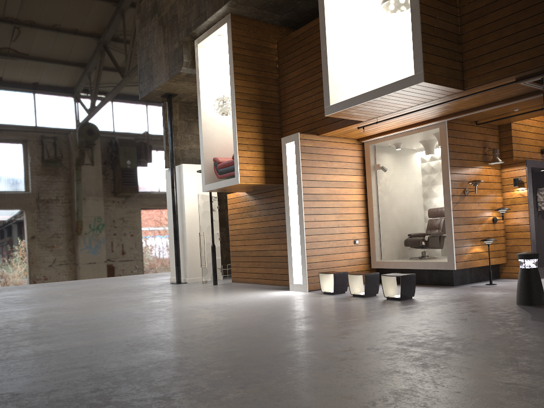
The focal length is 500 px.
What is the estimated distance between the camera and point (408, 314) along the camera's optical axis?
632 cm

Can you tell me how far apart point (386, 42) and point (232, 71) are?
3.11 m

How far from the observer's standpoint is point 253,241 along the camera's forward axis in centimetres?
1194

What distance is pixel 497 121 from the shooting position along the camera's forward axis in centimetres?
970

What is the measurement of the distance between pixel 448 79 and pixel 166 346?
17.3 feet

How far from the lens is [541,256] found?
35.0 feet

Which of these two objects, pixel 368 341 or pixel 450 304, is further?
pixel 450 304

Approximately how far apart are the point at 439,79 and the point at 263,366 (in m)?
4.93

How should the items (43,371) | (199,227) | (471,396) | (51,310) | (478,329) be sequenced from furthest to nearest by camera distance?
(199,227)
(51,310)
(478,329)
(43,371)
(471,396)

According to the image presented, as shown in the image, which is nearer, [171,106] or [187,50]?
[187,50]

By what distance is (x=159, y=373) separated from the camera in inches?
160

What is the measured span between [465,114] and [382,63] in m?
1.75

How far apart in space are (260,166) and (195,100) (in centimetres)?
468

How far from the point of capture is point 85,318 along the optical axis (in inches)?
298

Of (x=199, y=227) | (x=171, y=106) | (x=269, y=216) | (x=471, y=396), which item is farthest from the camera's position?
(x=171, y=106)

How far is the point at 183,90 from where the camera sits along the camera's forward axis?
13.3m

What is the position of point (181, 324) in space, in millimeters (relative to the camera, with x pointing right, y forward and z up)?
(-1190, 6530, -1585)

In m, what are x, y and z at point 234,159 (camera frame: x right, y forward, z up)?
(-0.76, 10.39, 0.91)

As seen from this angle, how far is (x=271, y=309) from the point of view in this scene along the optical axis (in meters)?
7.39

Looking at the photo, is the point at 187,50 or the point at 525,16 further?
the point at 187,50

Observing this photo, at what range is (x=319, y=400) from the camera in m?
3.15

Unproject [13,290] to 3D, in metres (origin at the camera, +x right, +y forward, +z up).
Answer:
(-7.41, 14.21, -2.47)

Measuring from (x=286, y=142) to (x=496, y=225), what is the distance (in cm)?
443
